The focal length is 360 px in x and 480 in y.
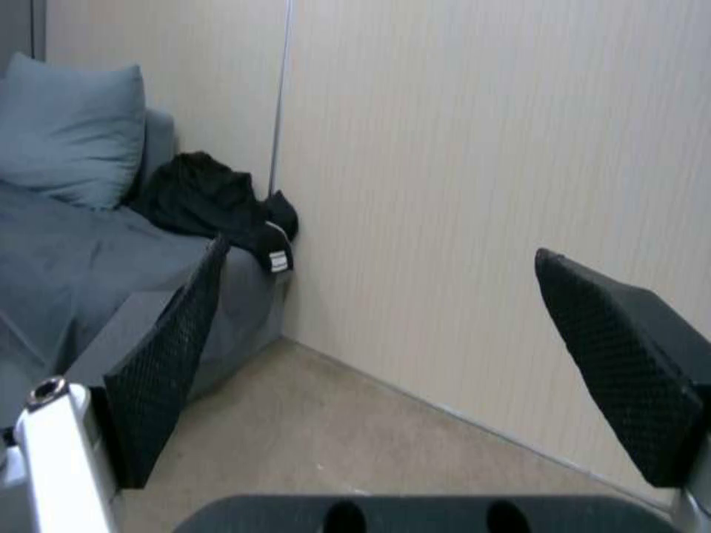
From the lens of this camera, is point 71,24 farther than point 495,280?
Yes

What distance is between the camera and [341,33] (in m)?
1.154

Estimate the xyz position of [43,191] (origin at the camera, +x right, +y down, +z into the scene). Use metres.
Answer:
(-0.988, -0.186, 1.135)

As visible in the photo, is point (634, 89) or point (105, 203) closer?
point (634, 89)

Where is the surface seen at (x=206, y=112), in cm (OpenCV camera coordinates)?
(-56.9, -44.8, 137.1)

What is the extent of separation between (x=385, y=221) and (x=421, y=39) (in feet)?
1.373

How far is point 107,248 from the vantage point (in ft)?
2.726

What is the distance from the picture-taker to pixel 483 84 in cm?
101.5

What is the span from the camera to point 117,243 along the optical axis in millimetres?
876

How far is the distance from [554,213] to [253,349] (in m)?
0.939

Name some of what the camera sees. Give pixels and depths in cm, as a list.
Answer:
- wall panel (481, 186): 103.7 cm

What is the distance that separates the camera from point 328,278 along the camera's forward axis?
4.104 ft

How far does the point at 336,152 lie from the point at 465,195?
1.403ft

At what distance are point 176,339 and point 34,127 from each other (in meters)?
1.560

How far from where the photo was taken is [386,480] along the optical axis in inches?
32.67

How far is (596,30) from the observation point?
0.906 metres

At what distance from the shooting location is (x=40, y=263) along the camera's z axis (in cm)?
66.3

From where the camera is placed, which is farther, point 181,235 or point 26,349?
point 181,235
